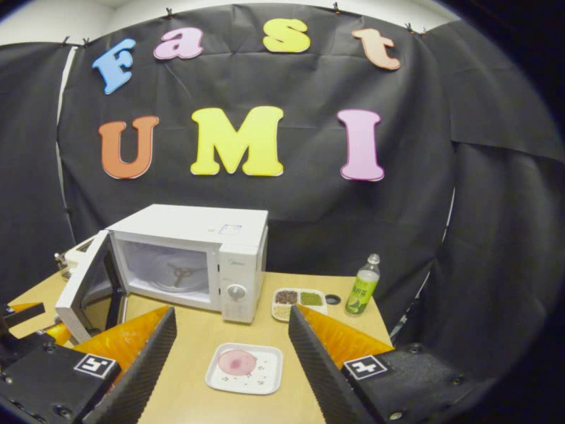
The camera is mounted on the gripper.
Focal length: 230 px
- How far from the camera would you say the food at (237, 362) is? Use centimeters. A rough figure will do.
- About 38 cm
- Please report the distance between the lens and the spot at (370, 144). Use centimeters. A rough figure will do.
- About 79 cm
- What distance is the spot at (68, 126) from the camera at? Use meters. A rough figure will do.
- About 0.71 m
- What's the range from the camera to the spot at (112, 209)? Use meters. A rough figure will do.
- About 0.85 m
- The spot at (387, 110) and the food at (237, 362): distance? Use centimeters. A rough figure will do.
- About 103 cm
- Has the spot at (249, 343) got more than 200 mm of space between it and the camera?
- Yes
